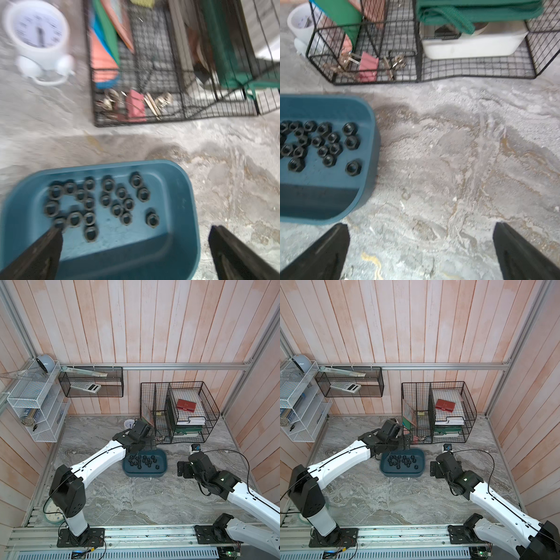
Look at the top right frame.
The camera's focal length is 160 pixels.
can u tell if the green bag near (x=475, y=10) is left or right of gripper right
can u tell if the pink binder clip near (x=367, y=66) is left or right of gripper left
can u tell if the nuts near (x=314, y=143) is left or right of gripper left
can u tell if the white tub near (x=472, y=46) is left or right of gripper right
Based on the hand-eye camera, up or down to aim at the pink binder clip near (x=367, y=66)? up
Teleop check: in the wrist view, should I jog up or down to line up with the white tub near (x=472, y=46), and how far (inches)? up: 3.9
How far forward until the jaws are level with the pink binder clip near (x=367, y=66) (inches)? 11.1
